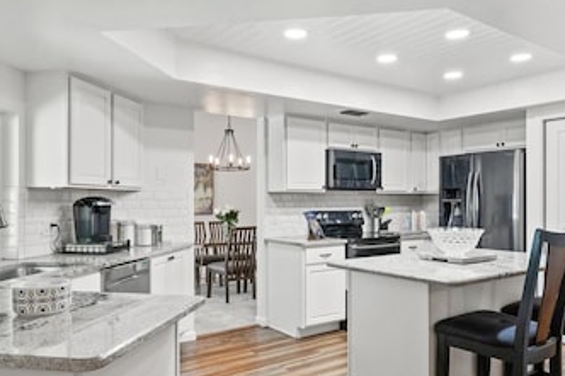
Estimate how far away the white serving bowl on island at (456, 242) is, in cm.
296.9
